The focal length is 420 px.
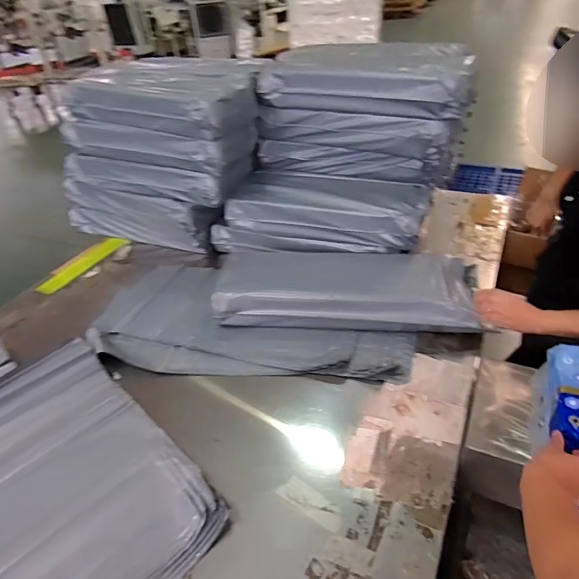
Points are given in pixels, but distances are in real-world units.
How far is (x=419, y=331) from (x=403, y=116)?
61.2cm

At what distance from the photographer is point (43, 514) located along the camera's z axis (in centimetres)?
83.0

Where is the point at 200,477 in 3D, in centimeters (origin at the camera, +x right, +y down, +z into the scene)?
(-17.1, 36.6, 82.6)

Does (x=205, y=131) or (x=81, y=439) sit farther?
(x=205, y=131)

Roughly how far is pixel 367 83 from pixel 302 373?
0.837 metres

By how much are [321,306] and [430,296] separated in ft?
0.937

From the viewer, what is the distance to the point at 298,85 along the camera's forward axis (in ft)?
4.208

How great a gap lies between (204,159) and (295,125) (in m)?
0.345

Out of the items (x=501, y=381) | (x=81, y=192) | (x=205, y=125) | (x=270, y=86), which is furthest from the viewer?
(x=81, y=192)

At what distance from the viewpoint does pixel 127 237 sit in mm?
1629

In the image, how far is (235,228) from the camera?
1.399 metres

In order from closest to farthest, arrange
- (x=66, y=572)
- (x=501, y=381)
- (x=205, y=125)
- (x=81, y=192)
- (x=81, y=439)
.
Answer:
(x=66, y=572)
(x=501, y=381)
(x=81, y=439)
(x=205, y=125)
(x=81, y=192)

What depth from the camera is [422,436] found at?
2.852 ft

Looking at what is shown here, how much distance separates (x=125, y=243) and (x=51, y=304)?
1.150ft

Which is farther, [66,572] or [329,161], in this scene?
[329,161]

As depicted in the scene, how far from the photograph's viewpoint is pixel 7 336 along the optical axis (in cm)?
128.8

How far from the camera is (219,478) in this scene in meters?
0.827

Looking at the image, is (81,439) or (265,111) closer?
(81,439)

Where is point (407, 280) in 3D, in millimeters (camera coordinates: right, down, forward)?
(320, -25, 1115)

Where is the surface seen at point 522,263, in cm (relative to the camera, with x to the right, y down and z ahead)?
(83.7, -9.3, 147.4)

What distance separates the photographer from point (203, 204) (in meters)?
1.352

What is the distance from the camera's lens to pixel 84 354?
3.720ft

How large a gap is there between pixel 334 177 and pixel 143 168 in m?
0.637
